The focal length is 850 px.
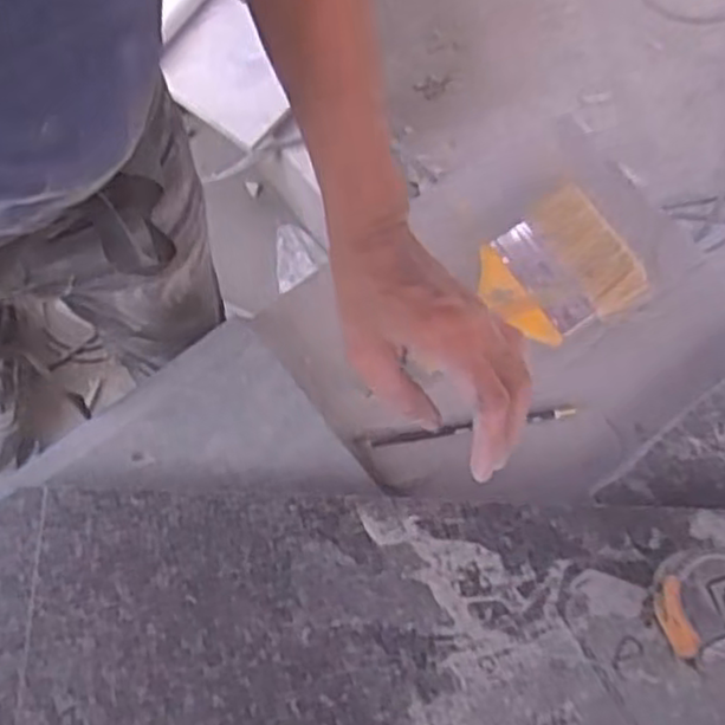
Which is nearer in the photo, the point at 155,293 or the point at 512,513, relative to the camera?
the point at 512,513

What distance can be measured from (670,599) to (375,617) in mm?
193

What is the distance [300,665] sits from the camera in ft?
1.889

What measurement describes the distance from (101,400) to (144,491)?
884mm

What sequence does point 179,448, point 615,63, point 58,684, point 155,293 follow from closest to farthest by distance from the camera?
point 58,684 → point 179,448 → point 155,293 → point 615,63

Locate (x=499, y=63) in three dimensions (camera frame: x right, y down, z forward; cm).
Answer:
(27.5, -60.6, 172.0)

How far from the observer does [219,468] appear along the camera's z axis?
0.626 metres

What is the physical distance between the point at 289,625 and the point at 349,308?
0.742ft

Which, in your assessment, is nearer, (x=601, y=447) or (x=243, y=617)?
(x=243, y=617)

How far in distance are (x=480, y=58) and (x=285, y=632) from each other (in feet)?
4.707

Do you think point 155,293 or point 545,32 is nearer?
point 155,293

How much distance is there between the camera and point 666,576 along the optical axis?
578 mm

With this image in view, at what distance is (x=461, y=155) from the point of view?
1.704m

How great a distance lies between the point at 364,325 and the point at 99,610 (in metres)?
0.273

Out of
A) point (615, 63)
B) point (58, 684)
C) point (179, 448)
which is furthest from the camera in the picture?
point (615, 63)

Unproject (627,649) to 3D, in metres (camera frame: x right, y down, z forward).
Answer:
(0.178, 0.194, 0.596)

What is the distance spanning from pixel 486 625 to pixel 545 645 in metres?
0.042

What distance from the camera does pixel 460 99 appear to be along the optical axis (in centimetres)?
172.1

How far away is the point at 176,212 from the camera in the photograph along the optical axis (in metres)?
0.662

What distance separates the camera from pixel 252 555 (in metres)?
0.592

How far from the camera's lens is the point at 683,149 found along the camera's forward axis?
1.711m

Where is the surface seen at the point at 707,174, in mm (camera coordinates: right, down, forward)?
(662, -364, 1673)

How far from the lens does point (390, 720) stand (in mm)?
571
